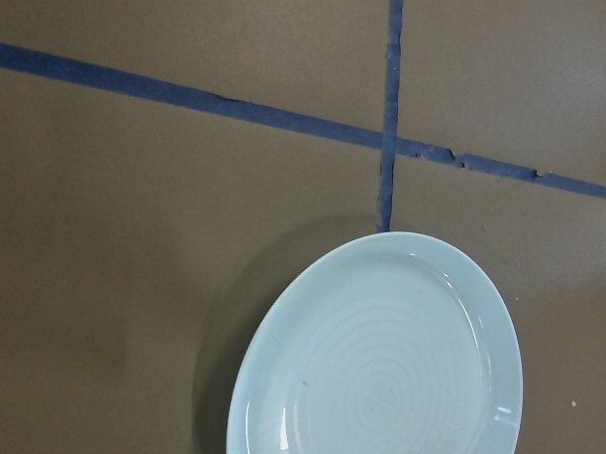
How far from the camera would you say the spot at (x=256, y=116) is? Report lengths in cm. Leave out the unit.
22.8
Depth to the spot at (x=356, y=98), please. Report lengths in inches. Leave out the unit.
10.1
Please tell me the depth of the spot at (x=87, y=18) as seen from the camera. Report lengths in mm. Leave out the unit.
194
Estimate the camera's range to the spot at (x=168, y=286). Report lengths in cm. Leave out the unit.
20.6
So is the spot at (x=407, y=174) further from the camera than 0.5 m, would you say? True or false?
false
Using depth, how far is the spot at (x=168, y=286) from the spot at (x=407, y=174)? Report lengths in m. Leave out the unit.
0.149
